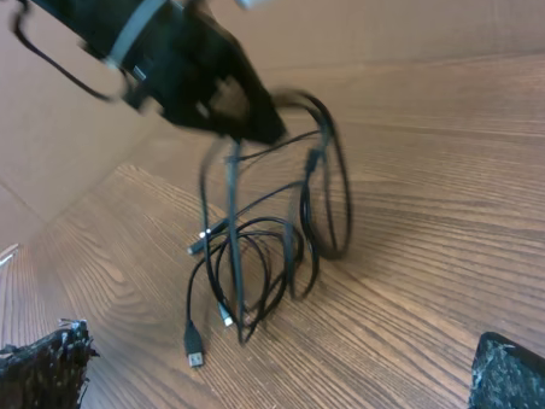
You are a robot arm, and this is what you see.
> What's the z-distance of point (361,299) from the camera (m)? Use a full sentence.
The range from the camera to point (361,299) is 0.340 metres.
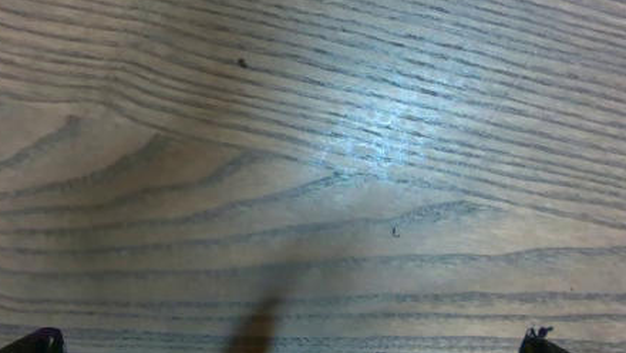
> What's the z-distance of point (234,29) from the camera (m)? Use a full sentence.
The range from the camera to point (234,29) is 0.163 metres.
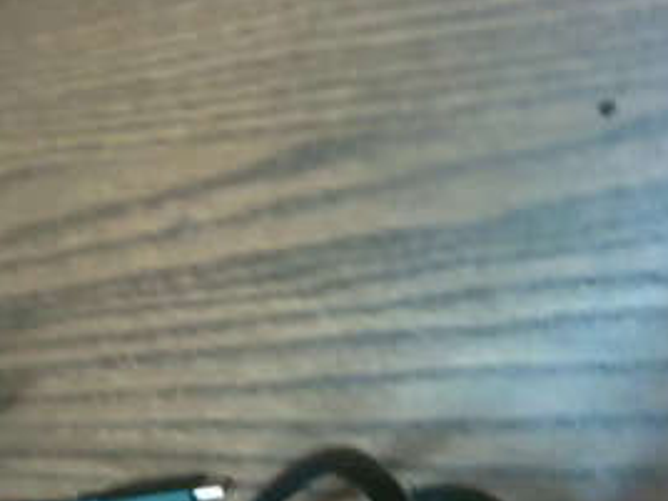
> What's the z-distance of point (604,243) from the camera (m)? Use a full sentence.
The range from the camera to point (604,243) is 0.168 metres.
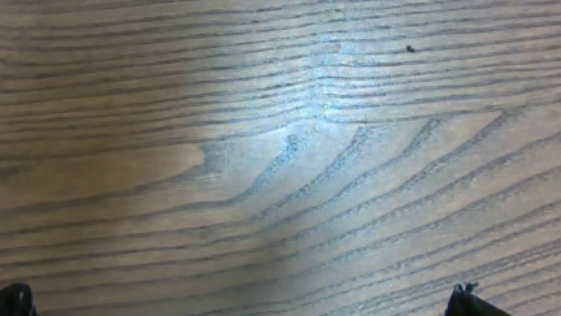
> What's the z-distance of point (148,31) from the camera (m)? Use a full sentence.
The range from the camera to point (148,31) is 0.167 metres.
